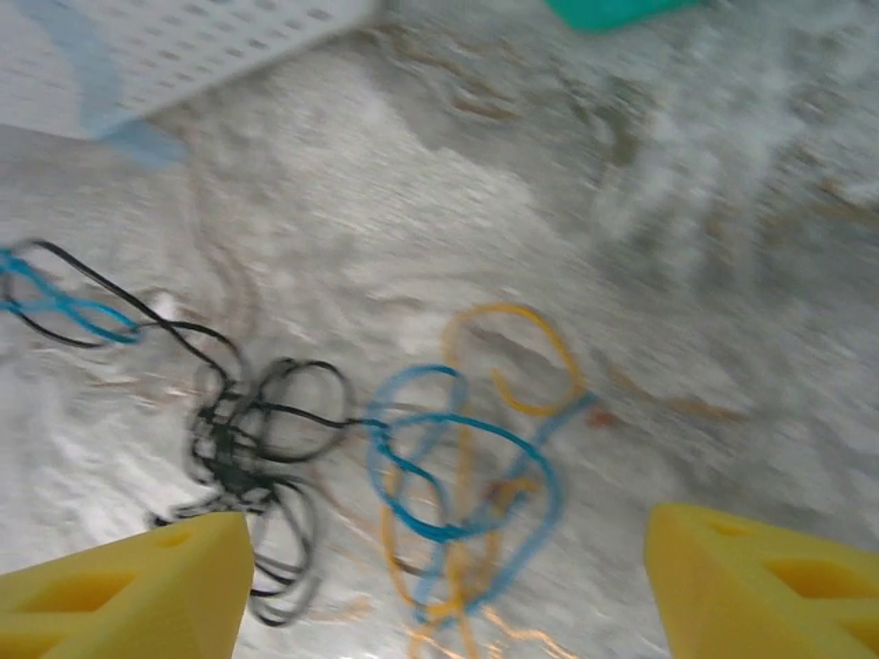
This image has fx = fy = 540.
Question: Right or left: which way to slide the gripper toward the teal basket at pixel (596, 19)?
Answer: right

Question: Estimate the left/right move needed to align the gripper with the white basket at pixel (87, 65).
Answer: left by 0.138 m

Question: how far till the fingertips are even with the white basket at pixel (87, 65)
Answer: 0.162 m

